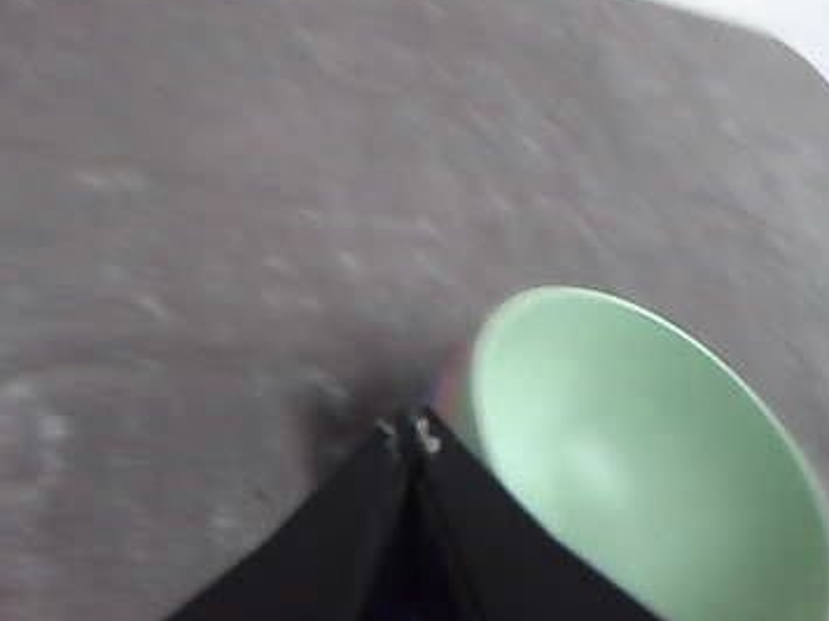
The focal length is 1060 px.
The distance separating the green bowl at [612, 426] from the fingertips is 12.2 in.
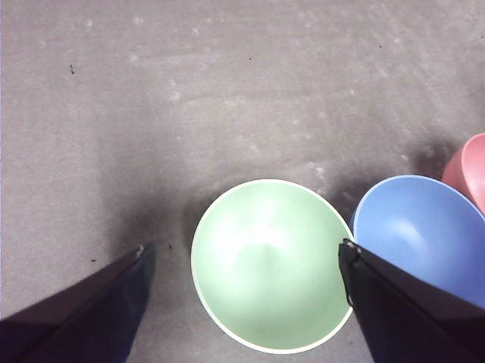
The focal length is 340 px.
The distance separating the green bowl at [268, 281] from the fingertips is 9.2 in.
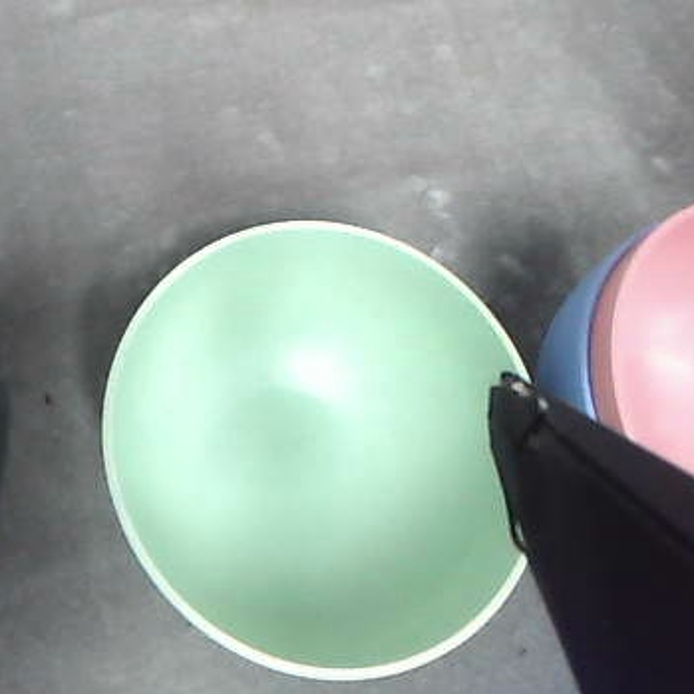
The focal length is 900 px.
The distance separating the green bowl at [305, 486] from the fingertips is 9.2 in.
